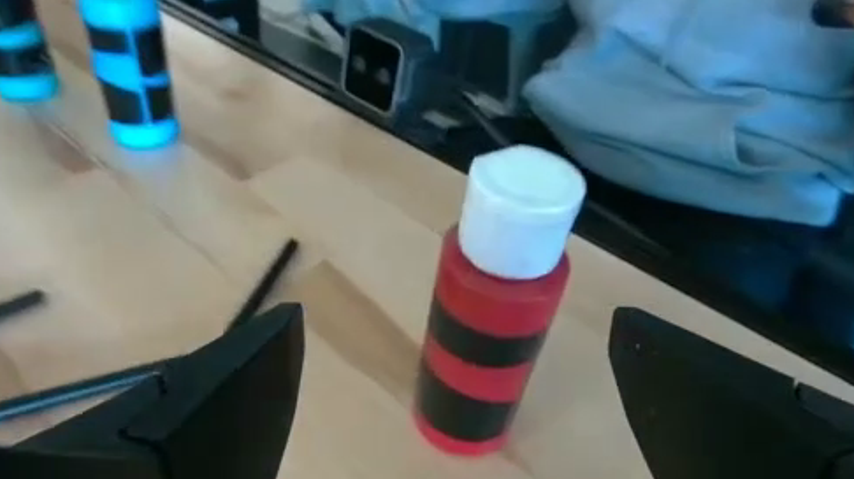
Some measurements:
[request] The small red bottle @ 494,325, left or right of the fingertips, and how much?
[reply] 1.1 cm right
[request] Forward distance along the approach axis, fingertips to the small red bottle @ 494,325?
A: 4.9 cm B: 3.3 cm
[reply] B
